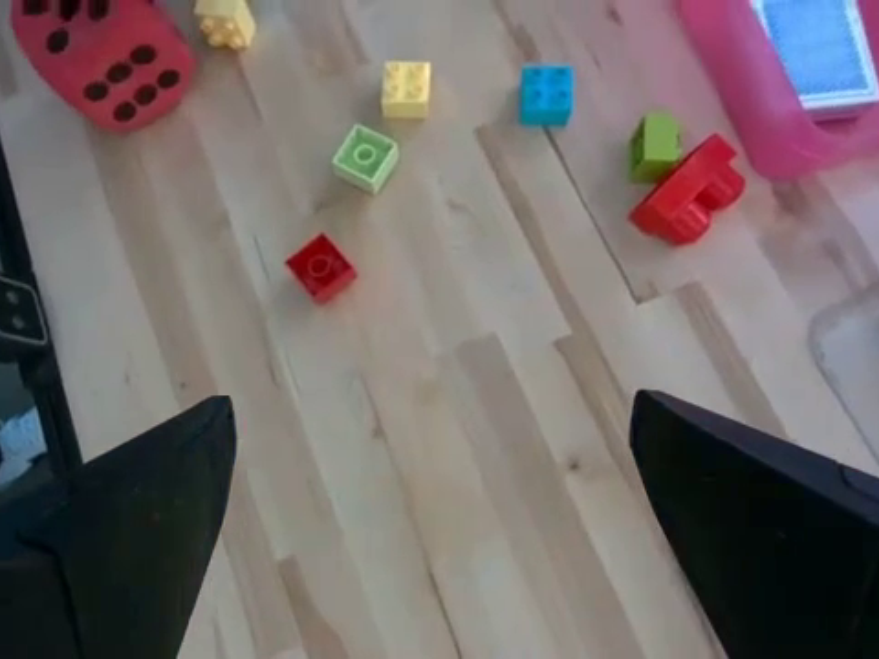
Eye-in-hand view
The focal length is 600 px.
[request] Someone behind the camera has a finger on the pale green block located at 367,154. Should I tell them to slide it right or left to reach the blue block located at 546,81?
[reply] right
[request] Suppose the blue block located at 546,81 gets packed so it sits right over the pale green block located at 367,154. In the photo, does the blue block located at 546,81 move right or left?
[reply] left
